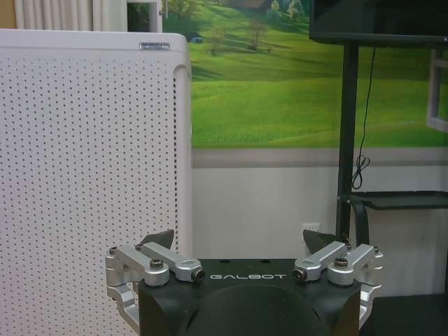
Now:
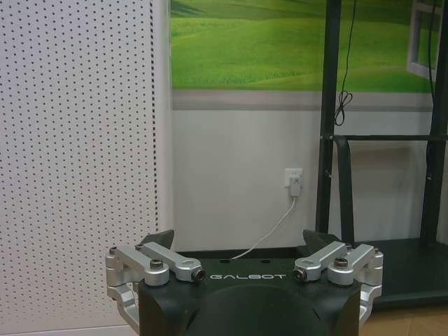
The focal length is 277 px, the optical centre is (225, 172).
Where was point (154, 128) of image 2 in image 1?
[176, 220]
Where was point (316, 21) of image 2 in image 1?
[332, 80]
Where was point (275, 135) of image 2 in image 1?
[292, 191]
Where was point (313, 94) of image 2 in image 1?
[330, 151]
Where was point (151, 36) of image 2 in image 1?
[174, 137]
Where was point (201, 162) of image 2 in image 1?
[220, 218]
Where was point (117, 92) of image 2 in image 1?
[142, 189]
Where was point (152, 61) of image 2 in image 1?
[175, 160]
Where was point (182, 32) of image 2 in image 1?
[202, 95]
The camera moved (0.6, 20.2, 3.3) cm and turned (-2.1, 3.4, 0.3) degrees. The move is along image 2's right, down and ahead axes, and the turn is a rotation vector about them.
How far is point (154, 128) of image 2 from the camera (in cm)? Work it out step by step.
In image 1: (176, 220)
Lens distortion: small
Corrected for the turn = (176, 220) rotated by (2.1, -3.4, -0.3) degrees = (159, 210)
Parallax in y = 210 - 128 = 82 px
Pixels from centre = 210 - 172 = 38 px
Depth = (focal length * move down - pixels from centre * move ahead) / parallax = (277 * 20.2 - 38 * 3.3) / 82 = (5595.4 - 125.4) / 82 = 5470 / 82 = 66.7 cm
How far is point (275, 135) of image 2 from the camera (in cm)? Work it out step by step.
In image 1: (292, 191)
Lens distortion: small
Corrected for the turn = (292, 191) rotated by (2.1, -3.4, -0.3) degrees = (275, 180)
Parallax in y = 180 - 135 = 45 px
Pixels from centre = 180 - 172 = 8 px
Depth = (focal length * move down - pixels from centre * move ahead) / parallax = (277 * 20.2 - 8 * 3.3) / 45 = (5595.4 - 26.4) / 45 = 5569 / 45 = 123.8 cm
